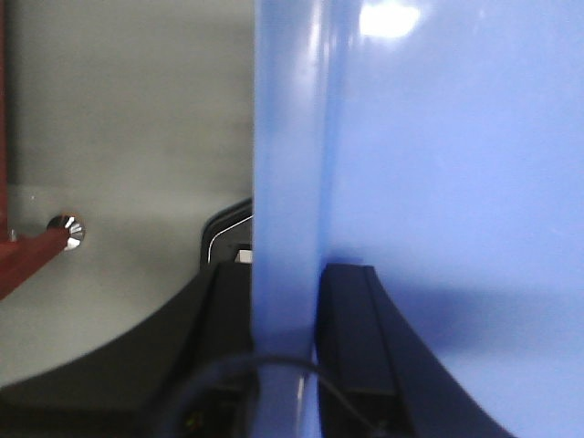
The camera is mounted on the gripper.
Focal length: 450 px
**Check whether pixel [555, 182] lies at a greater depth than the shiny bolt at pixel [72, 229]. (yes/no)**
No

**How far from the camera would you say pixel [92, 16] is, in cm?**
Maybe 95.3 centimeters.

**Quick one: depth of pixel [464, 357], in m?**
The camera is 0.135 meters from pixel [464, 357].

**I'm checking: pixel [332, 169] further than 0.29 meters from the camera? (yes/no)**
No

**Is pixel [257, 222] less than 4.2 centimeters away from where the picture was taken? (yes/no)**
No

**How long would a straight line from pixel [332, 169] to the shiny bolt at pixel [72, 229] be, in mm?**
About 1003 millimeters apart.

